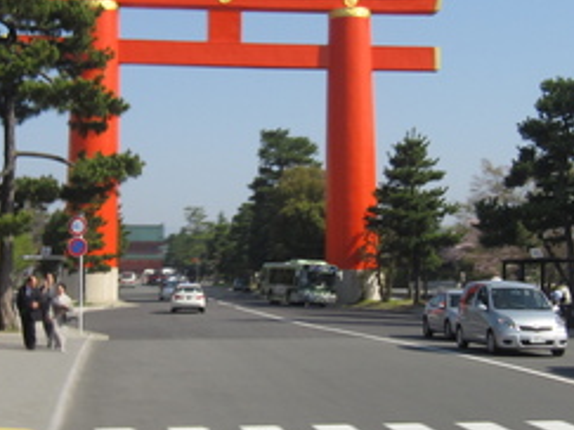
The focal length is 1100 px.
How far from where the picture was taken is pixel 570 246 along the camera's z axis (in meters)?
50.9

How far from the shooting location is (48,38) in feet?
104

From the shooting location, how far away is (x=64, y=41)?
31842 mm

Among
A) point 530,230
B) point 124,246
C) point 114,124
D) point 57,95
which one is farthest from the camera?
point 124,246

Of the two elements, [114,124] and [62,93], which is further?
[114,124]

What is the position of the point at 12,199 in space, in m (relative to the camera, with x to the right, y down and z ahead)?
(-8.11, -0.45, 32.17)

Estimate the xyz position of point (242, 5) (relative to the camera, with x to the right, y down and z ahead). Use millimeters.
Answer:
(-2287, -10515, 55642)

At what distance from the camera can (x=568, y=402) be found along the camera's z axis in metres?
15.7

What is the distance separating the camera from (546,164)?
4996 cm

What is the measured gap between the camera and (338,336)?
32.1 m

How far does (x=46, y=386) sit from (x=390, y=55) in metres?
45.9

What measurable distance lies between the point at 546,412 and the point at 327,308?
49.5 m

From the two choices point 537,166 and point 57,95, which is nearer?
point 57,95

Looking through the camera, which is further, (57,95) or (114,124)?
(114,124)

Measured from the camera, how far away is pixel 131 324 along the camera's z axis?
40.5m

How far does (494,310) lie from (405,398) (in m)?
9.55

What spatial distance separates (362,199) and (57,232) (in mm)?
33440

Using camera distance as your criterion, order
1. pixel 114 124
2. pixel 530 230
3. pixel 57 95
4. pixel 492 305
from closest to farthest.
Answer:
pixel 492 305 < pixel 57 95 < pixel 530 230 < pixel 114 124

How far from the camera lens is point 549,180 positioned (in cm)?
4966

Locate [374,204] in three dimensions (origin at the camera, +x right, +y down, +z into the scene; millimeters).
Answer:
(5160, -618, 65970)

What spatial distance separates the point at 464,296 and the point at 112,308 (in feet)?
117

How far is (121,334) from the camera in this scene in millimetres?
34050

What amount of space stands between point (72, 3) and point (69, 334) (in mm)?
9608
